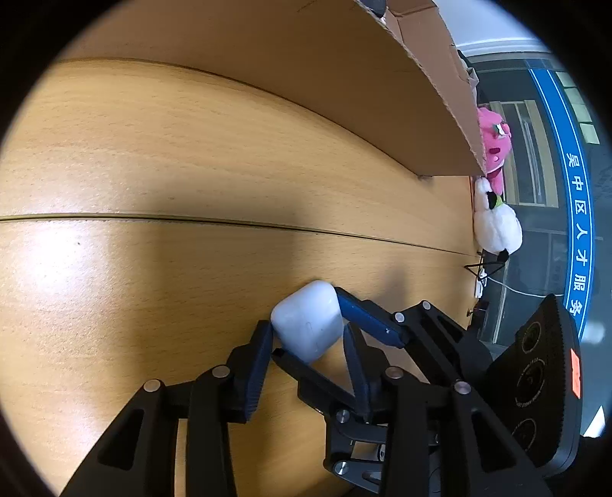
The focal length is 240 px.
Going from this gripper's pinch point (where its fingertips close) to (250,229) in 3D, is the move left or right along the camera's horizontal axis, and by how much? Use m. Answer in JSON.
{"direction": "left", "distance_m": 0.028}

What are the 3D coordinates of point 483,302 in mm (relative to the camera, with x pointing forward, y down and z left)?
(583, 124, -556)

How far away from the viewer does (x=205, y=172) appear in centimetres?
9.7

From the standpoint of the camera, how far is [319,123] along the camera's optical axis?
0.14 meters

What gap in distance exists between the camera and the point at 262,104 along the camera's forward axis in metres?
0.11

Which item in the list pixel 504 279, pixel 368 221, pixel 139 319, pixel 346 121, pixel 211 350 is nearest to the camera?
pixel 139 319

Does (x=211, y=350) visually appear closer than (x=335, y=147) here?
Yes

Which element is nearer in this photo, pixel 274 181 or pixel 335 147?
pixel 274 181

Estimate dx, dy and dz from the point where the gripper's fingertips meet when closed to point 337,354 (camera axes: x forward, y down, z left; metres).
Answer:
(0.039, 0.035, -0.024)

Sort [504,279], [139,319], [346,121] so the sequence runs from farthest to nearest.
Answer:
1. [504,279]
2. [346,121]
3. [139,319]

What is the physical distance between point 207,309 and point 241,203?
5.4cm

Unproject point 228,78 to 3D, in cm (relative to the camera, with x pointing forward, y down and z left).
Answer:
(9.3, -10.0, 4.2)

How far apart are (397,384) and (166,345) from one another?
0.326ft

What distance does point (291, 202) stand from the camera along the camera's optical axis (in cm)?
12.9

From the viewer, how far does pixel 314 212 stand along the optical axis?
0.463 feet

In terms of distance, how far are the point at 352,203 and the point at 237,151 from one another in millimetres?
88

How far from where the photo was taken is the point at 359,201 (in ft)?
0.55

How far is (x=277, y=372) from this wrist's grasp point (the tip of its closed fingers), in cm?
3.8

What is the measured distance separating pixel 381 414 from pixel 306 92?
0.505 feet

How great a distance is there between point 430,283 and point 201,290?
10.79 inches

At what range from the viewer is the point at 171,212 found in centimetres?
9.0

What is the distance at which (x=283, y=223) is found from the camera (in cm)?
12.7

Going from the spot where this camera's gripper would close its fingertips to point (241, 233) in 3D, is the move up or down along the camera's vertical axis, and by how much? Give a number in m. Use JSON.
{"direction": "up", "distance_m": 0.049}

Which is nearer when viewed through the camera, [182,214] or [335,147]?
[182,214]

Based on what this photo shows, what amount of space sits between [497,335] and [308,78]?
87.1cm

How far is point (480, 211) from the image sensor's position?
0.43m

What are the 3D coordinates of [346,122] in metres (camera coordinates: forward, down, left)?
(0.140, -0.097, -0.027)
